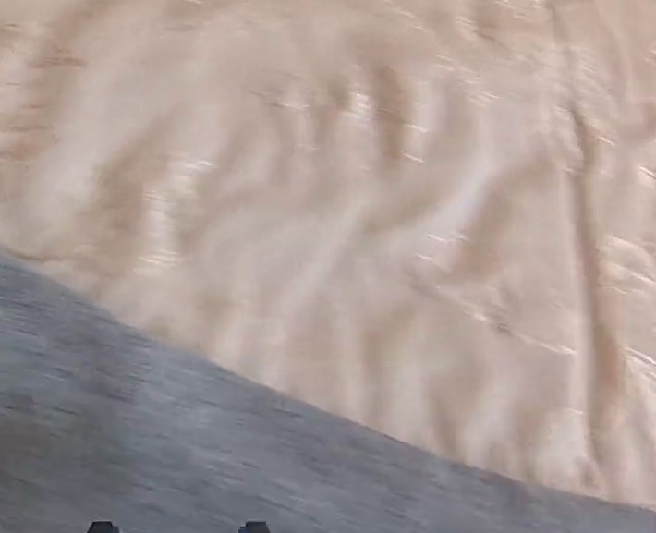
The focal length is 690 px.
Input: From this vantage point, how far off is the point at [607, 117]?
Output: about 36.2 cm
Input: Distance of the point at [259, 42] from the lens?
Output: about 30.6 cm
Input: Please give distance of the point at [259, 42] from the point at [14, 360].
Output: about 19.0 cm
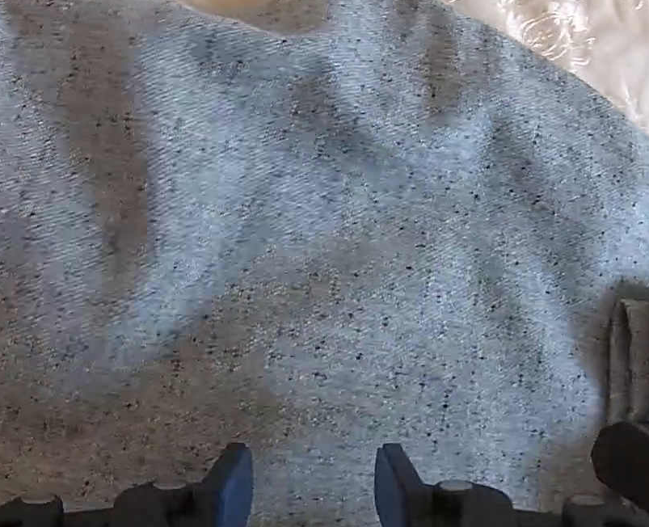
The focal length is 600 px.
Input: From this vantage point, how far off is the point at [223, 114]?
Output: about 18.6 cm
Input: Distance of the point at [220, 347] from the lens?
Output: about 18.3 cm
Input: Please give distance of the point at [223, 114] from the point at [584, 88].
Output: about 14.1 cm
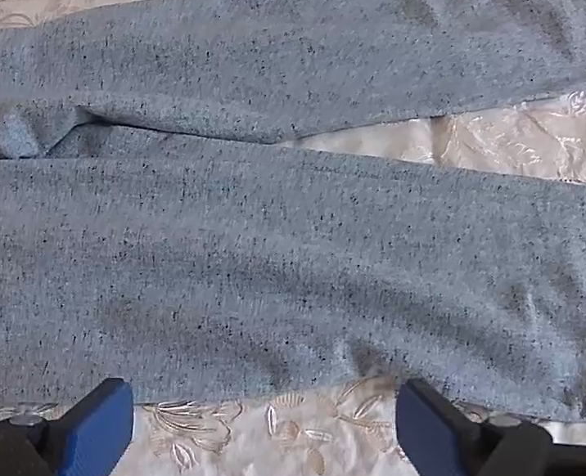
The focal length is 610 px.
Input: From this vantage point, how far off is the point at [486, 400]?
Output: about 33.3 cm
Input: Distance of the point at [165, 405] from the lens?
Output: about 34.9 cm
Input: Please give distance of the point at [216, 431] from the point at [165, 405].
Output: about 3.5 cm
